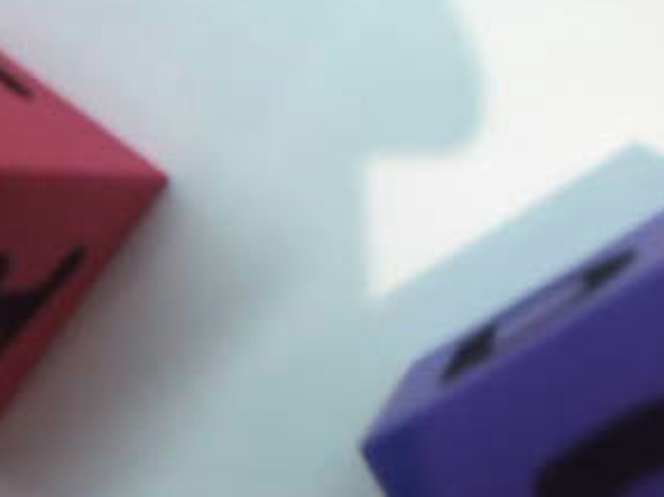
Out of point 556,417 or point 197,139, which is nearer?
point 556,417

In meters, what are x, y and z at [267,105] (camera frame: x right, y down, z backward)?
(-0.009, -0.021, -0.153)

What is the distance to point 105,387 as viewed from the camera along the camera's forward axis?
6.31 inches

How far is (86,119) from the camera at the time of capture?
156mm

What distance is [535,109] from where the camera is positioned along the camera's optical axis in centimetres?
14.6

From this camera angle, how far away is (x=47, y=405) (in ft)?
0.532

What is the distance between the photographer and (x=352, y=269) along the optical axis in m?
0.152

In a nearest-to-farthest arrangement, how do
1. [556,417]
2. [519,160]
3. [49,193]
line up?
1. [556,417]
2. [49,193]
3. [519,160]

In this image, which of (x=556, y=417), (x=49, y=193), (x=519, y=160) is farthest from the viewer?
(x=519, y=160)

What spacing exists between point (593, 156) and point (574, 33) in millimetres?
18

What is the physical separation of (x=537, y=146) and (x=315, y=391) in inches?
1.88

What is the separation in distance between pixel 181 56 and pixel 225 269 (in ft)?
0.104

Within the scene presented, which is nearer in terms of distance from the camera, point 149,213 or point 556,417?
point 556,417

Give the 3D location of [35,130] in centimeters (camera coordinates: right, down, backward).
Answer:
(-3.5, -1.4, -13.0)

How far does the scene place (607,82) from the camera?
144 millimetres

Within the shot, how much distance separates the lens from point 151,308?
158mm

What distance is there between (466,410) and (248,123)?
0.069 metres

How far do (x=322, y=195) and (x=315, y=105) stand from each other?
0.013 metres

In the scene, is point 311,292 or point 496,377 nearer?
point 496,377

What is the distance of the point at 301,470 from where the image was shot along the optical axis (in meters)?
0.156

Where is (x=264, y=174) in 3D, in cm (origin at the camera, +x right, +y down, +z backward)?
(-1.0, -1.1, -15.4)

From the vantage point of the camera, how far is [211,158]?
0.509ft
